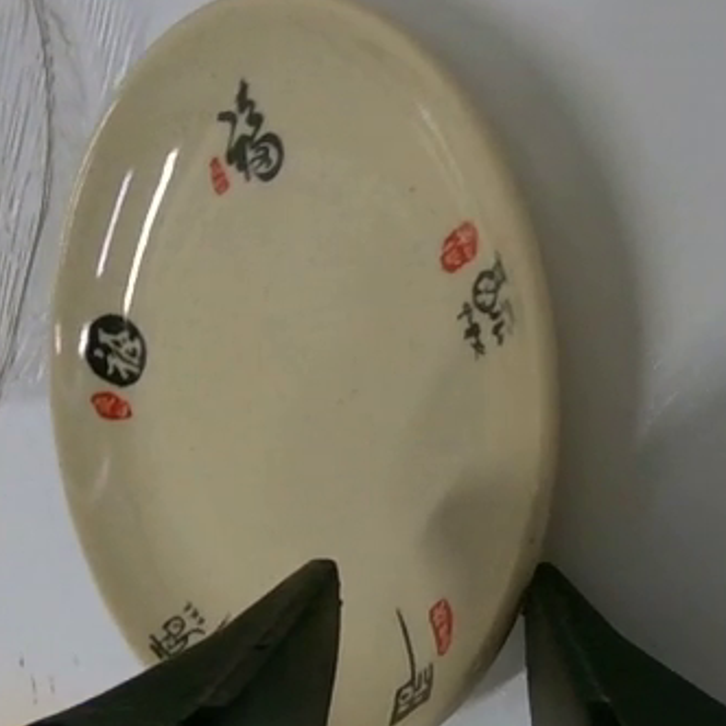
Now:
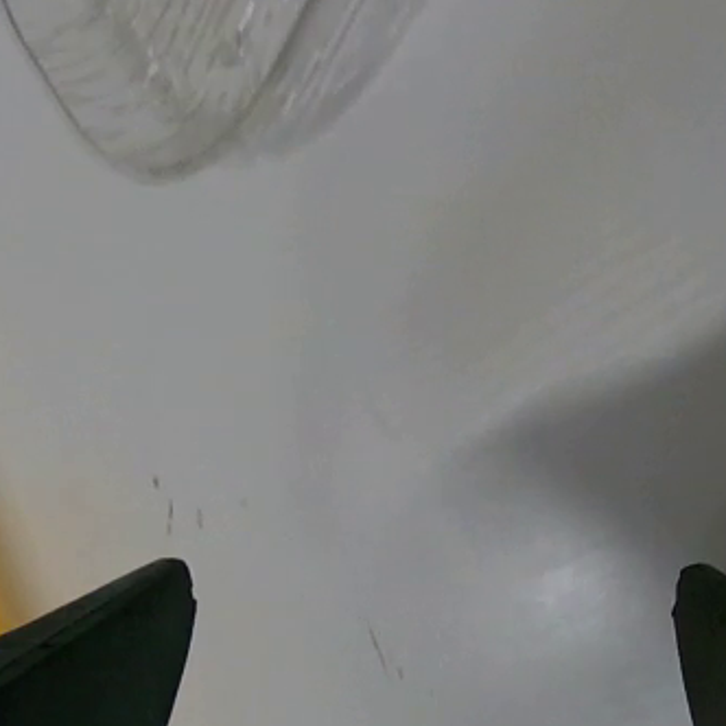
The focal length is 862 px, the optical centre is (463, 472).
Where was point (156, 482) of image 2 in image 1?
[22, 663]
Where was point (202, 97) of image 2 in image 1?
[4, 350]
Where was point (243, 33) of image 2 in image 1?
[19, 299]
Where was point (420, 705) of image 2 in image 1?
out of view
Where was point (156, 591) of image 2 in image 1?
on the gripper
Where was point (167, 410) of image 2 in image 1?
[19, 599]
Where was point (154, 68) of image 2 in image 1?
out of view
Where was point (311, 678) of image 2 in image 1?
out of view
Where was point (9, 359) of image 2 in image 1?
out of view
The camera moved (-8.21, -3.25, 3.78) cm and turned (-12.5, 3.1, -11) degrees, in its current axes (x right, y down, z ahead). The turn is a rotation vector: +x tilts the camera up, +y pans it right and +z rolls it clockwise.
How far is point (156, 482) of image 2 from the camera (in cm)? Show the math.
Same point in image 1: (22, 663)
Lens distortion: small
Corrected for the turn = (22, 663) rotated by (12.5, -3.1, 11) degrees = (-43, 383)
Parallax in x = -43 − 156 = -199 px
Pixels from centre = -43 − 463 = -506 px
Depth = (focal length × move right − pixels from centre × move ahead) / parallax = (862 × (-8.21) − (-506) × 3.78) / (-199) = (-7077.02 − (-1912.68)) / (-199) = -5164.34 / (-199) = 26.0 cm
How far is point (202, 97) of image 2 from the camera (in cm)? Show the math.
Same point in image 1: (4, 350)
Lens distortion: small
Corrected for the turn = (4, 350) rotated by (12.5, -3.1, 11) degrees = (-38, 41)
Parallax in x = -38 − 202 = -240 px
Pixels from centre = -38 − 463 = -501 px
Depth = (focal length × move right − pixels from centre × move ahead) / parallax = (862 × (-8.21) − (-501) × 3.78) / (-240) = (-7077.02 − (-1893.78)) / (-240) = -5183.24 / (-240) = 21.6 cm
